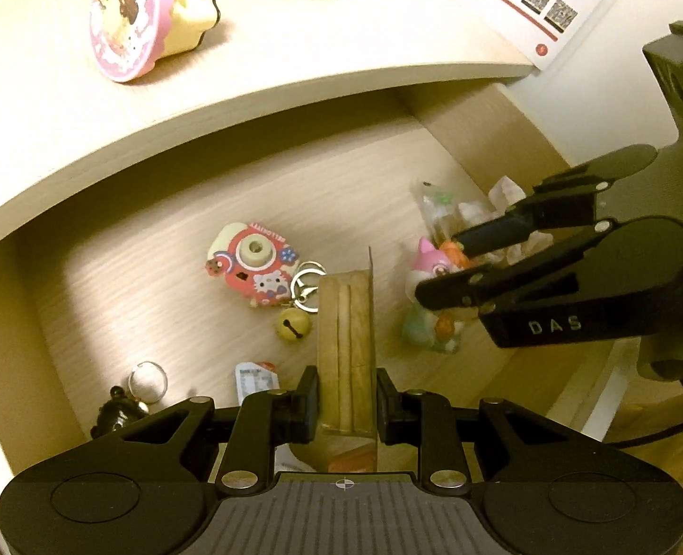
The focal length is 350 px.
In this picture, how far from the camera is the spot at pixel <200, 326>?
Around 19.7 cm.
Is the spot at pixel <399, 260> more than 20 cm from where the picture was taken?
Yes.
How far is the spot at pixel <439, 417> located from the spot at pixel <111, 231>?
Around 22.4 cm.
